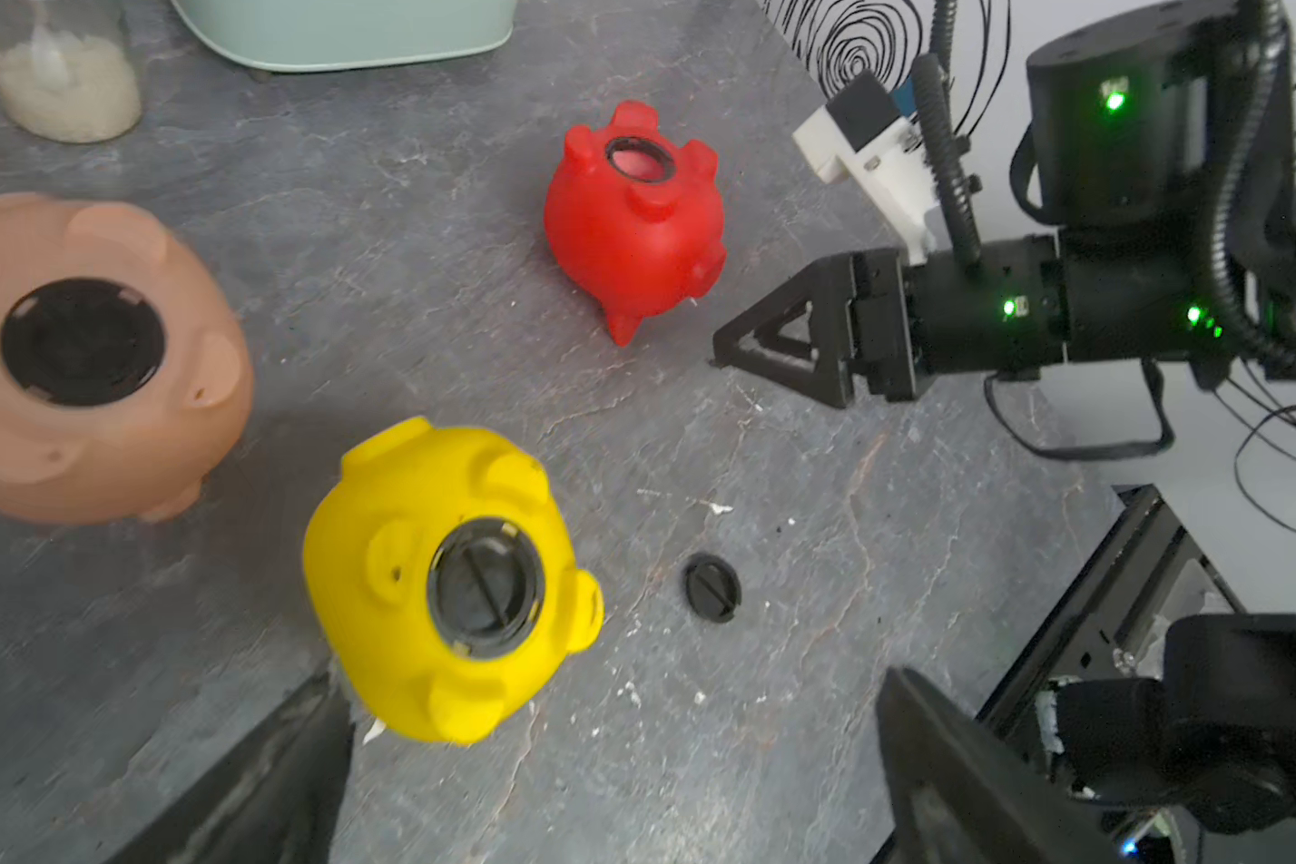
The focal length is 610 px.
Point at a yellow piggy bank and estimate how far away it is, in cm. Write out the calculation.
Position in the image: (442, 583)
Endpoints: (376, 435), (514, 711)
Size in the image = √((514 - 376)² + (711 - 435)²) = 309 px
Physical size ≈ 11.0 cm
Distance from the camera = focal length · physical size / size in the image = 610 · 11.0 / 309 = 21.7 cm
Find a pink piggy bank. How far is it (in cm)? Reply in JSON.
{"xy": [57, 355], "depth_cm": 20.4}
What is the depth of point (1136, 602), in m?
0.504
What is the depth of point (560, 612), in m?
0.235
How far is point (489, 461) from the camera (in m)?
0.239
